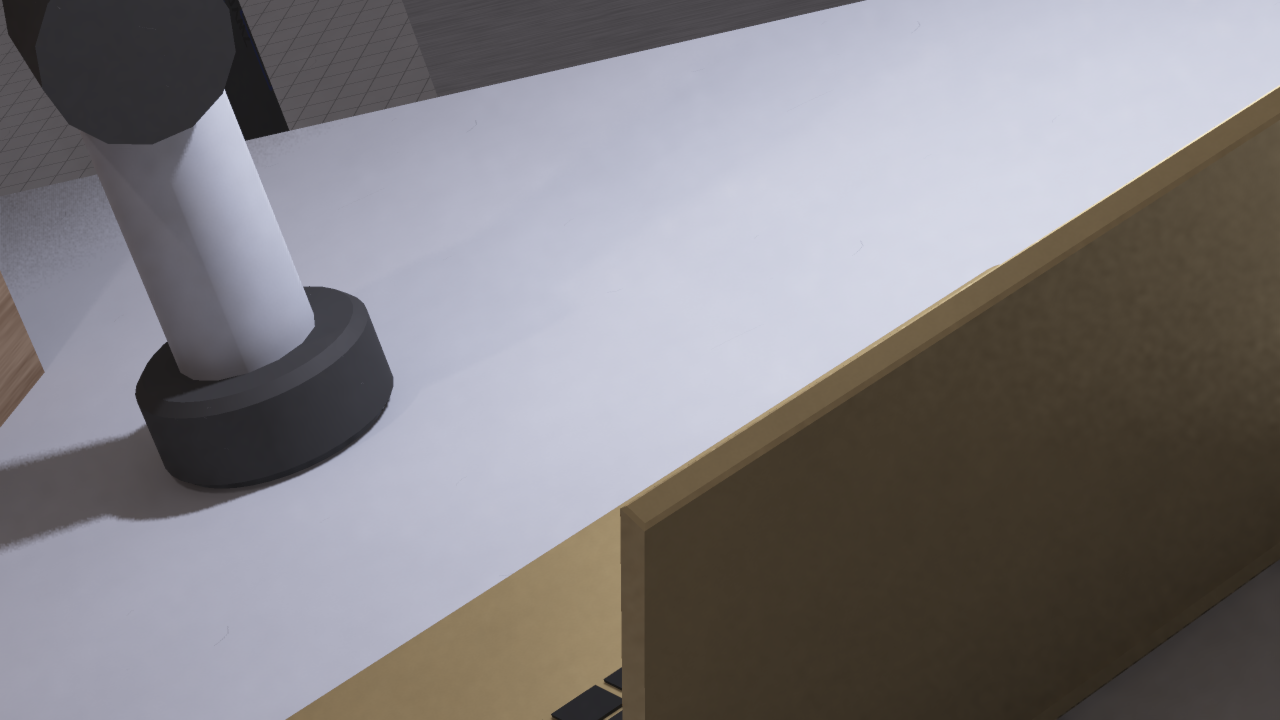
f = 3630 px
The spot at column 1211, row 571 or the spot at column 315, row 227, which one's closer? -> the spot at column 1211, row 571
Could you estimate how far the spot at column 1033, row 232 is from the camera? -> 4.0 feet
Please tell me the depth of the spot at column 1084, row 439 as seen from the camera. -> 2.9 feet
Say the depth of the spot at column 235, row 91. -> 11.0 feet
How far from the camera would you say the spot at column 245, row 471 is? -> 4.1 feet
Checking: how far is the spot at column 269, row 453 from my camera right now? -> 4.0 feet
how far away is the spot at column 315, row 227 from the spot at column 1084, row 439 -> 2.0 feet
